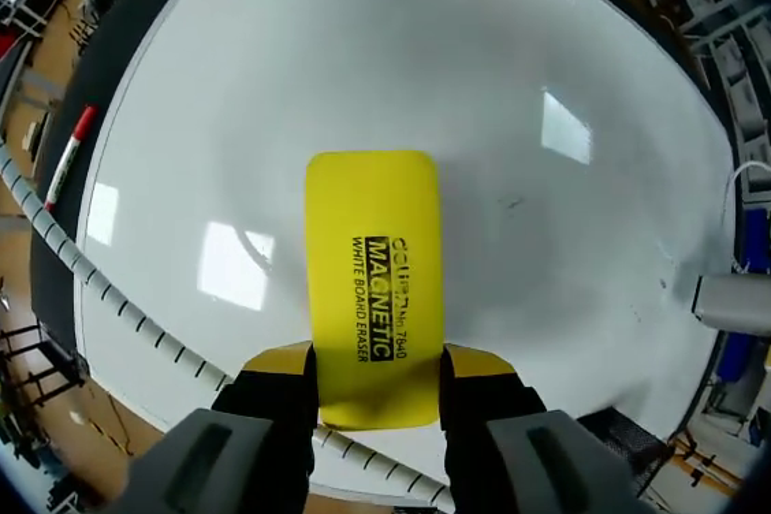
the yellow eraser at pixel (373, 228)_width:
4 centimetres
